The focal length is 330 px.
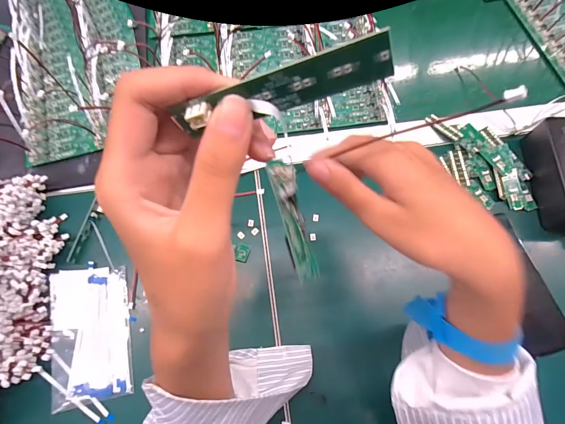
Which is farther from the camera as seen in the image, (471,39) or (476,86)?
(471,39)

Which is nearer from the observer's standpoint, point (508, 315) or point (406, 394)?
point (508, 315)

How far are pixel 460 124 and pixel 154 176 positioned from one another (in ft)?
1.438

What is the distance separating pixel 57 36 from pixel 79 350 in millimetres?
462

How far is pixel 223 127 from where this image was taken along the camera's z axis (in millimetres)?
121

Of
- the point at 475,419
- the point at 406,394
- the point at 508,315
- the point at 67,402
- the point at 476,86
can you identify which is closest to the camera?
the point at 508,315

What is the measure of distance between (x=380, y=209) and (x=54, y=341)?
373 mm

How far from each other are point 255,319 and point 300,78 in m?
0.329

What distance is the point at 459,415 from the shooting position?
23.1 cm

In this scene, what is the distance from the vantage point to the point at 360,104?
463mm

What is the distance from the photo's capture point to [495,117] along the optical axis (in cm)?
44.3

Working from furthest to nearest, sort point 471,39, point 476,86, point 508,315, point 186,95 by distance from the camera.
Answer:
point 471,39 → point 476,86 → point 508,315 → point 186,95

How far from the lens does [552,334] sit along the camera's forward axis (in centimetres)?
35.4

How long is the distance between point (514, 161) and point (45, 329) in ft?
1.908

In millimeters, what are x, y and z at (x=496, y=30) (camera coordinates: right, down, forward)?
(359, -306, 557)

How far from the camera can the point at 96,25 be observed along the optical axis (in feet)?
1.673

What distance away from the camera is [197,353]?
0.554ft

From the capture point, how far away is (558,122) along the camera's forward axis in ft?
1.273

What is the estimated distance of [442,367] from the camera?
24.9cm

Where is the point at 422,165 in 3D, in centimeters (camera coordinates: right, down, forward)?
(7.9, -2.6, 18.7)

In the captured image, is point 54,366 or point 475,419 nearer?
point 475,419

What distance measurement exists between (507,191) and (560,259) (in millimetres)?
102

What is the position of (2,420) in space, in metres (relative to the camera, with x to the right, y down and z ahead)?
(-0.278, 0.206, 0.323)
